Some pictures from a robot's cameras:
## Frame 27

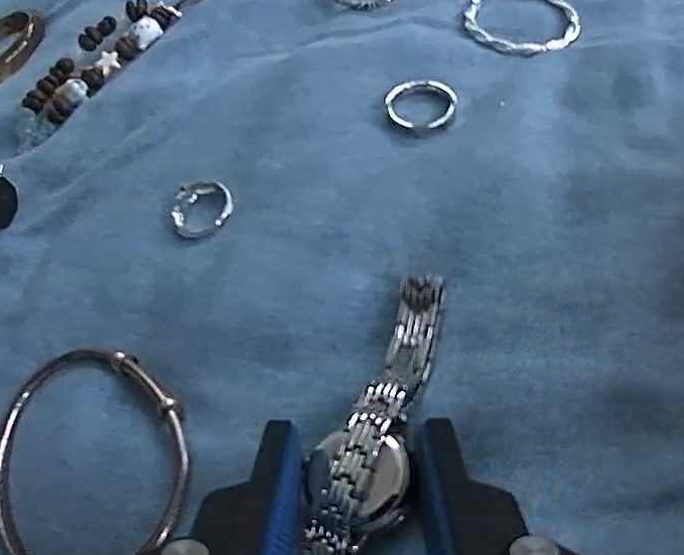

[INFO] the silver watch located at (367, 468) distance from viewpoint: 113 millimetres
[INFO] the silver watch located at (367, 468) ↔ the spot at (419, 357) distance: 29 millimetres
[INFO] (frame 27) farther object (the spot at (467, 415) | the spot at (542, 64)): the spot at (542, 64)
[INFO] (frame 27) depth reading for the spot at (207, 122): 201 millimetres
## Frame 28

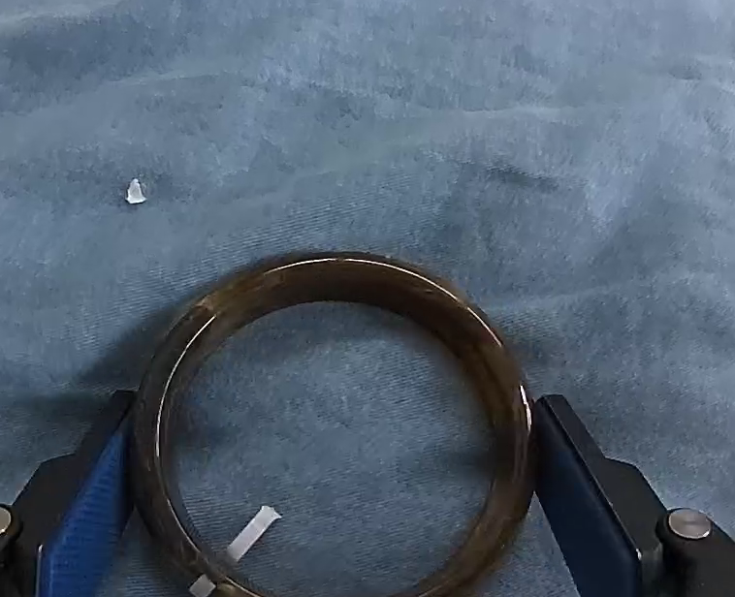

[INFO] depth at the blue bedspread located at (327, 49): 147 millimetres
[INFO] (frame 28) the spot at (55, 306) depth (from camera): 110 millimetres
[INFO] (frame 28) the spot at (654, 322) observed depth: 122 millimetres
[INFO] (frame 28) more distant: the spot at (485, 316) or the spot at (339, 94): the spot at (339, 94)
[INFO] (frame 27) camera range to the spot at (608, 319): 129 millimetres
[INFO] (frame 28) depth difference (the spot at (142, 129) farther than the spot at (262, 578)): 36 millimetres
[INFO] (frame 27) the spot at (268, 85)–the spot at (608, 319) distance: 135 millimetres
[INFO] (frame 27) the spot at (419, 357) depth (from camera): 132 millimetres
